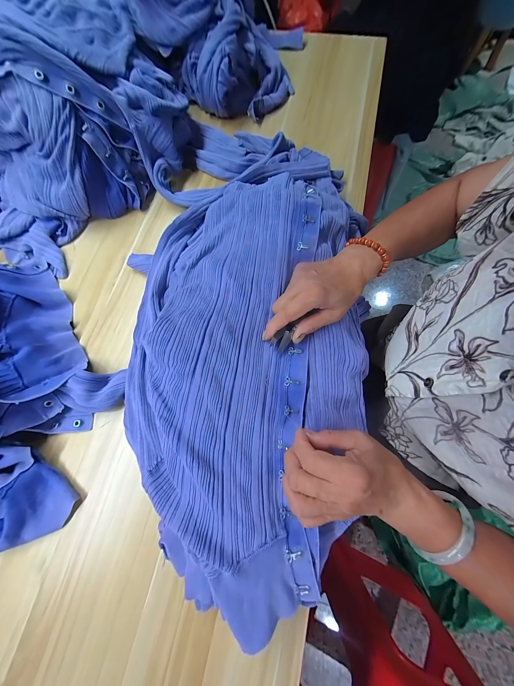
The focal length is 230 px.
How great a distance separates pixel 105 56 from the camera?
0.361 meters

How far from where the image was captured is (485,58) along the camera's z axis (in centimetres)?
128.4

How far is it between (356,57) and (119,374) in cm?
95.3

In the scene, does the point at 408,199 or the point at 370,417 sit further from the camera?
the point at 408,199

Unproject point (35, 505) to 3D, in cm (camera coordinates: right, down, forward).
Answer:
(-29.4, 21.6, 30.4)

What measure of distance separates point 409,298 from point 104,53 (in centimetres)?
123.8

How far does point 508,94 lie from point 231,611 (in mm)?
2367

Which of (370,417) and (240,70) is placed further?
(240,70)

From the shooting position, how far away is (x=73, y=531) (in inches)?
12.24

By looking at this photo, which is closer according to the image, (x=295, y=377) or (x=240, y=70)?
(x=295, y=377)

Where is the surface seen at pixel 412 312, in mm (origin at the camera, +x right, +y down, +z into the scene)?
(231, -45, 340)

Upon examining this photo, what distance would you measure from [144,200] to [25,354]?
1.119 ft

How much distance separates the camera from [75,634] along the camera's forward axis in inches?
11.08

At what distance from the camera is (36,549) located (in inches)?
11.91

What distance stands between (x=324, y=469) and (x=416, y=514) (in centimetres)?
10.7

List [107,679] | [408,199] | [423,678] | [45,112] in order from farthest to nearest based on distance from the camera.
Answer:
1. [408,199]
2. [423,678]
3. [45,112]
4. [107,679]

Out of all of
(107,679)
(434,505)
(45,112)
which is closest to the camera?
(434,505)

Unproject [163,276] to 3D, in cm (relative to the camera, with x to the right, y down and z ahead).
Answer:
(-15.1, -10.6, 36.9)

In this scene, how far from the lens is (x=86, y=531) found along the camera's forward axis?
12.32 inches

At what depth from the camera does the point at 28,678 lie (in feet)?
0.874

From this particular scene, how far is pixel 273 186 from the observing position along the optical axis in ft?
1.097

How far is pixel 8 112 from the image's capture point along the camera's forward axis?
0.338m

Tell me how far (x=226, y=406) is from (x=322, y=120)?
96.9 centimetres
